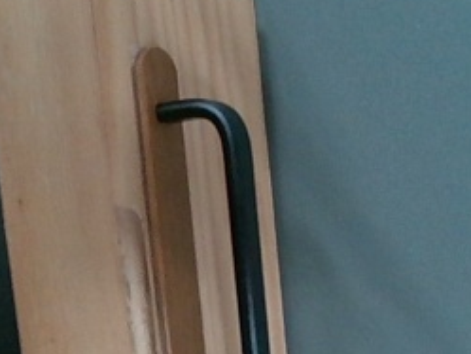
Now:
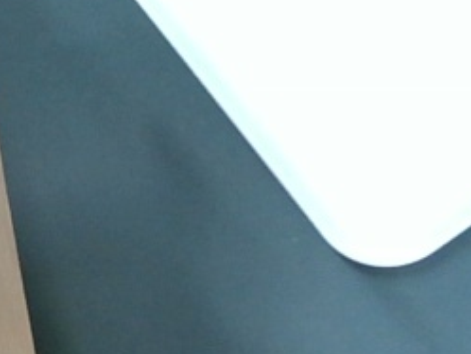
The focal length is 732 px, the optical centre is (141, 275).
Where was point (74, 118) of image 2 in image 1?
out of view
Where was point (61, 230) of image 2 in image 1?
[460, 224]
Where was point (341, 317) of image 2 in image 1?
out of view
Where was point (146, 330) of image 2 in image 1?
out of view
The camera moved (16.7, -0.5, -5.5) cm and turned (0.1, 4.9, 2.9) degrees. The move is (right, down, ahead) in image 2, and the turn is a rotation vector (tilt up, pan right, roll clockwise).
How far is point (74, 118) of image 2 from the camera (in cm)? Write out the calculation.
In image 1: out of view, so can't triangulate
Depth by eye: about 40.1 cm
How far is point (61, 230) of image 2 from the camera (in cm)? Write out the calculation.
In image 1: (460, 224)
Lens distortion: small
Corrected for the turn = (460, 224) rotated by (-0.1, -4.9, -2.9) degrees = (385, 213)
Shift in x = 385 - 61 = 324 px
Pixels from centre = 385 - 141 = 244 px
Depth = (focal length * move right - pixels from centre * move ahead) / shift = (732 * 16.7 - 244 * (-5.5)) / 324 = (12224.4 - (-1342)) / 324 = 13566.4 / 324 = 41.9 cm
